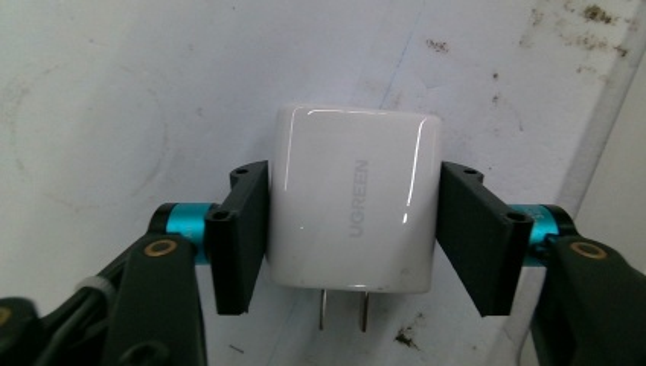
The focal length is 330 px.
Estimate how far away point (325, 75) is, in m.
0.114
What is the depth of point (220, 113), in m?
0.112
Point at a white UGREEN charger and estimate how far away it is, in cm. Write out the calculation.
Pixel: (357, 160)
Edge pixels: (271, 200), (435, 212)
Apparent size = sqrt((435 - 271)**2 + (212 - 200)**2) = 164 px
True size ~ 3.9 cm
Distance from the camera = focal length * true size / apparent size = 330 * 3.9 / 164 = 7.8 cm
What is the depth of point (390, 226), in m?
0.076
